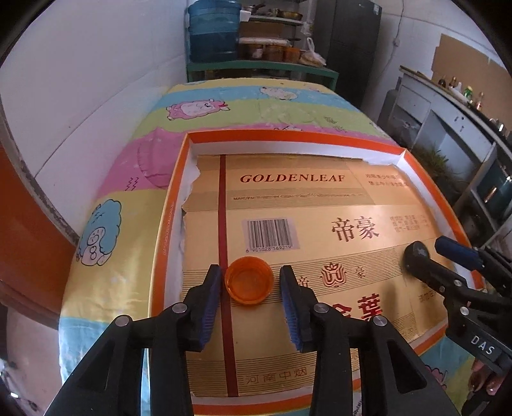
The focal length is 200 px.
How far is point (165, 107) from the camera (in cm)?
33.1
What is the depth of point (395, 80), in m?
1.226
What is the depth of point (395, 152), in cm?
21.8
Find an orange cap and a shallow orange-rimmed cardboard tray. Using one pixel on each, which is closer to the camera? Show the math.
Orange cap: pixel (248, 277), depth ≈ 12.1 cm
Shallow orange-rimmed cardboard tray: pixel (219, 373), depth ≈ 8.9 cm
Comparison: 8.9 < 12.1
Closer: shallow orange-rimmed cardboard tray
